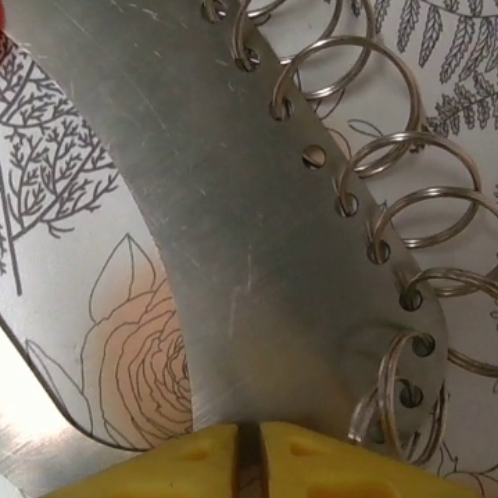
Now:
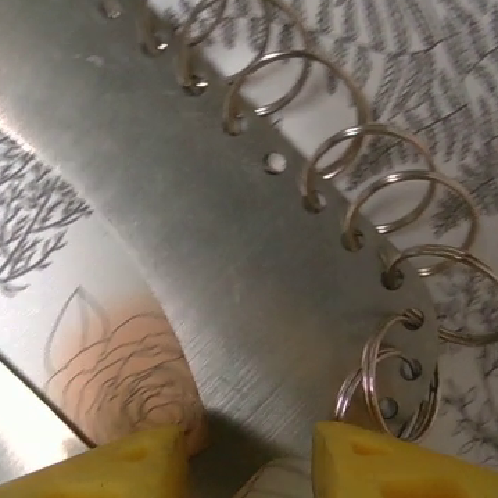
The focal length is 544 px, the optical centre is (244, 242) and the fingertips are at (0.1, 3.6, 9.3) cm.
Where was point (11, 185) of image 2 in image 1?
[65, 121]
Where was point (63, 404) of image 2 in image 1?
[101, 355]
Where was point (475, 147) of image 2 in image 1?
out of view
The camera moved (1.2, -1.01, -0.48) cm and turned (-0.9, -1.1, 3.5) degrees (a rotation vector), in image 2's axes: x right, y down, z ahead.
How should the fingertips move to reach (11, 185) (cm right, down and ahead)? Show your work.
In image 1: (65, 121)
Lens distortion: small
With the camera's turn undone = (65, 121) rotated by (0.9, 1.1, -3.5) degrees = (69, 124)
Shift in y = 124 − 185 = -61 px
Pixels from centre = 124 − 242 = -118 px
Depth = (focal length × move down − pixels from centre × move ahead) ÷ shift = (544 × (-1.01) − (-118) × (-0.48)) ÷ (-61) = (-549.44 − 56.64) ÷ (-61) = -606.08 ÷ (-61) = 9.9 cm
Right of the camera = (x − centre x) × depth ÷ focal length = (11 − 244) × 9.9 ÷ 544 = -4.2 cm
Down from the camera = (y − centre y) × depth ÷ focal length = (185 − 242) × 9.9 ÷ 544 = -1.0 cm
From the fingertips = (right, down, depth) − fingertips = (-4.2, -1.0, 9.9) − (0.1, 3.6, 9.3) = (-4.3, -4.6, 0.6) cm
Between the fingers? no
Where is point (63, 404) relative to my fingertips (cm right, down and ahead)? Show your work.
In image 1: (101, 355)
Lens distortion: small
With the camera's turn undone = (101, 355) rotated by (0.9, 1.1, -3.5) degrees = (119, 354)
Shift in x = 119 − 63 = 56 px
Pixels from centre = 119 − 244 = -125 px
Depth = (focal length × move right − pixels from centre × move ahead) ÷ shift = (544 × 1.2 − (-125) × (-0.48)) ÷ 56 = (652.8 − 60) ÷ 56 = 592.8 ÷ 56 = 10.6 cm
Right of the camera = (x − centre x) × depth ÷ focal length = (63 − 244) × 10.6 ÷ 544 = -3.5 cm
Down from the camera = (y − centre y) × depth ÷ focal length = (404 − 242) × 10.6 ÷ 544 = 3.2 cm
From the fingertips = (right, down, depth) − fingertips = (-3.5, 3.2, 10.6) − (0.1, 3.6, 9.3) = (-3.6, -0.4, 1.3) cm
Between the fingers? maybe
